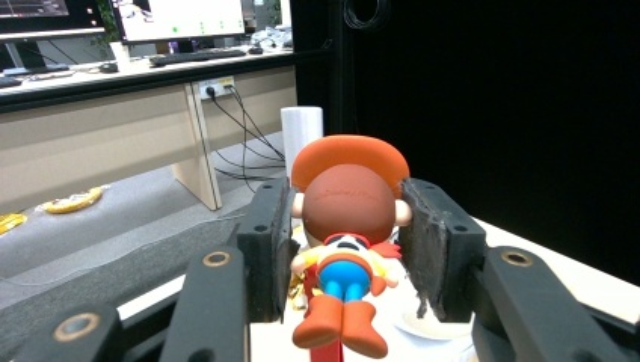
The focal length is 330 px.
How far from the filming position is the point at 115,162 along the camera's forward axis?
4.461ft

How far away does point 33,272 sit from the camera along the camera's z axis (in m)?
1.38

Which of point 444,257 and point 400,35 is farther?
point 400,35

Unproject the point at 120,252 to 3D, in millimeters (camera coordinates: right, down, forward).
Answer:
(-911, 325, 1483)

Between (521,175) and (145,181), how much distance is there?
204.5cm

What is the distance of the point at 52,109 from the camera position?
117.6 cm

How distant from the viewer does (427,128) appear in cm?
114.6

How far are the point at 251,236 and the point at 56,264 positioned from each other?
179.1 centimetres

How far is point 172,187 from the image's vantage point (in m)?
2.01

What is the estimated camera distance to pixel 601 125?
76.3 centimetres

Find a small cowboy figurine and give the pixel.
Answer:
[346, 249]

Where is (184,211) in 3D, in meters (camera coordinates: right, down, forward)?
(-0.732, 0.166, 1.771)

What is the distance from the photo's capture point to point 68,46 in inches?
125.29

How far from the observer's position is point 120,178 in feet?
4.57

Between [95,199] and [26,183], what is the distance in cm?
72.1

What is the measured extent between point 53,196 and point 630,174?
71.82 inches

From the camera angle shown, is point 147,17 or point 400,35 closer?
point 400,35
